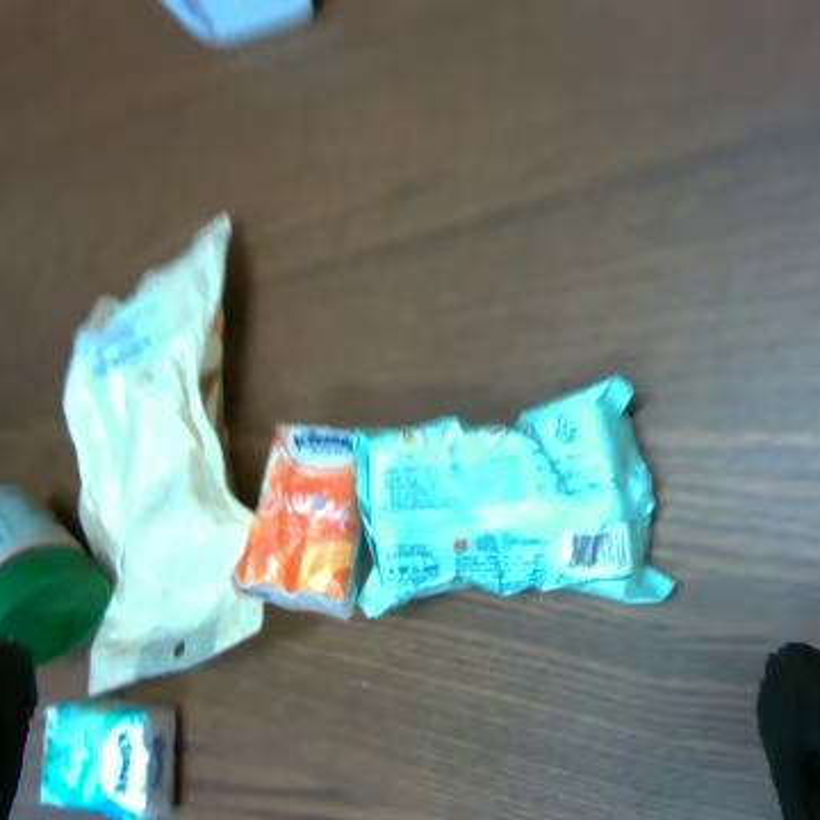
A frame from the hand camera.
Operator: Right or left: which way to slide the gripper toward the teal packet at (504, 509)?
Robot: right
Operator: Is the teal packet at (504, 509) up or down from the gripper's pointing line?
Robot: down
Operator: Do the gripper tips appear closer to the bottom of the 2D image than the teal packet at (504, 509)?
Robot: yes
